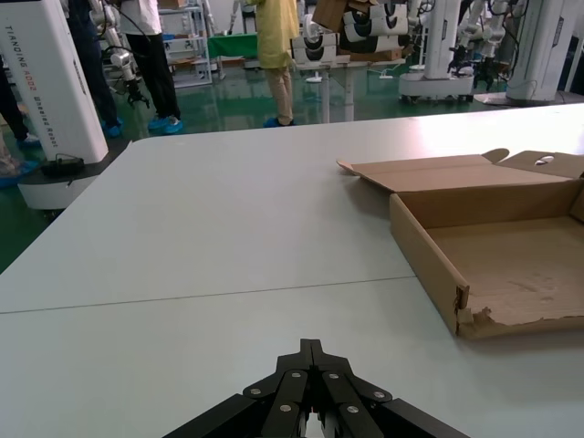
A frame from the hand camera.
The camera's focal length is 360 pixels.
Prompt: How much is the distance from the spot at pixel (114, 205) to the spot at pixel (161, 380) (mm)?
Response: 372 millimetres

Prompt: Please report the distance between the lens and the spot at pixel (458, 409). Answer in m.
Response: 0.253 metres

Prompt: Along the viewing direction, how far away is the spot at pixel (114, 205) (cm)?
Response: 57.9 centimetres

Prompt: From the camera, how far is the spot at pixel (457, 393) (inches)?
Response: 10.4 inches

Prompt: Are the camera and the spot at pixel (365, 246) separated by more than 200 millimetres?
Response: yes

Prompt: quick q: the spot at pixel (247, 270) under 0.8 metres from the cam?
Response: yes

